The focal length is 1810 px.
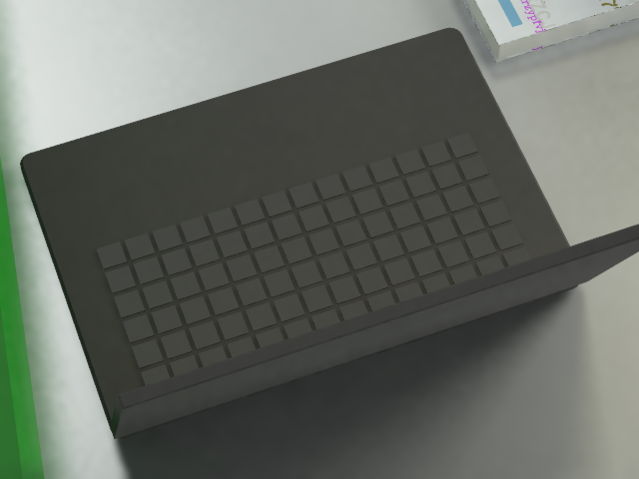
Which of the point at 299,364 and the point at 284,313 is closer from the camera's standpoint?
the point at 299,364

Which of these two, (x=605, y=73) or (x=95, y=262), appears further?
(x=605, y=73)

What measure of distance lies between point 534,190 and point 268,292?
19.3 cm

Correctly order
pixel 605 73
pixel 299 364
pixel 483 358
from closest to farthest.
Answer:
pixel 299 364, pixel 483 358, pixel 605 73

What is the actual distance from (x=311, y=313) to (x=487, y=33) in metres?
0.258

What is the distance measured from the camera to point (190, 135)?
4.016 feet

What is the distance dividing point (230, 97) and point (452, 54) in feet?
0.520

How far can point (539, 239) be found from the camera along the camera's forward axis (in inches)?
46.68

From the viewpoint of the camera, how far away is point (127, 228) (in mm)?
1187

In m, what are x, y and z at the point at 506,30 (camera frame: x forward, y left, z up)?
(1.259, -0.130, 0.145)

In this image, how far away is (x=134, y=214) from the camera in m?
1.192

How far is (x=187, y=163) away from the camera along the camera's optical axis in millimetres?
1213

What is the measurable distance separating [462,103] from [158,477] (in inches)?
13.20

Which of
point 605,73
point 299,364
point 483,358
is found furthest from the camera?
point 605,73

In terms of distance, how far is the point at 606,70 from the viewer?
126.9 cm

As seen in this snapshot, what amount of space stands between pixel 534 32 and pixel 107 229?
0.327 metres

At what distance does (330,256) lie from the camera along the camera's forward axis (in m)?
1.176

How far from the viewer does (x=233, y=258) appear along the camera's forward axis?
3.858ft

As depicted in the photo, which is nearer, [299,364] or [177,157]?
[299,364]

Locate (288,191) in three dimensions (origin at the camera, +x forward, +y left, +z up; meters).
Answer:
(1.202, 0.021, 0.032)

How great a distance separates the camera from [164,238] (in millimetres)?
1182

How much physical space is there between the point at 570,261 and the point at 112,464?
0.325 metres

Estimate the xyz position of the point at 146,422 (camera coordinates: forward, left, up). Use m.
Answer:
(1.069, 0.102, -0.108)
